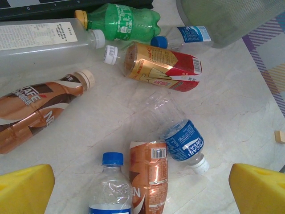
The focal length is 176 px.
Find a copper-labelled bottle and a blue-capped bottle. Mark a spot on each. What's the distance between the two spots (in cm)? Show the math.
Copper-labelled bottle: at (148, 176), depth ~ 23.7 cm
Blue-capped bottle: at (112, 182), depth ~ 22.4 cm
Difference in the image plane ~ 4.7 cm
Depth difference = 23.7 - 22.4 = 1.3 cm
Distance = sqrt(difference in the image plane**2 + depth difference**2) = sqrt(4.7**2 + 1.3**2) = 4.9 cm
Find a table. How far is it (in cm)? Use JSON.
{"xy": [232, 112], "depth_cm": 43.9}
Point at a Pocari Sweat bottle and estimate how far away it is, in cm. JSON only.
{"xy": [183, 139], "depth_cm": 27.8}
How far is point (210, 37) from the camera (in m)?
0.40
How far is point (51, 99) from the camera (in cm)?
21.9
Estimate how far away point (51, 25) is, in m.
0.24
